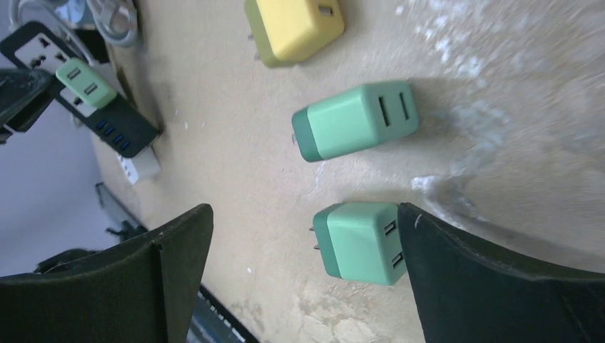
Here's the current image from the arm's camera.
Prompt: Sweeping your eyes across this photo in one direction, from which side, left or right, should you start so that the green plug at pixel x=366, y=117 is seen before the green USB adapter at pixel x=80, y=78?
A) left
B) right
Response: B

Prompt: If I tell someone to run a cable straight from the camera to one object, which needs more cable, the yellow plug at pixel x=295, y=25 or the green USB adapter?
A) the yellow plug
B) the green USB adapter
Response: B

Prompt: In a nearest-first ordering of the yellow plug at pixel x=295, y=25 and the green USB adapter by distance from the camera, would placing the green USB adapter second be wrong or correct?
A) wrong
B) correct
Response: B

Prompt: Which appears later when sweeping across the photo from left to right, the green USB adapter or the yellow plug at pixel x=295, y=25?
A) the yellow plug
B) the green USB adapter
Response: A

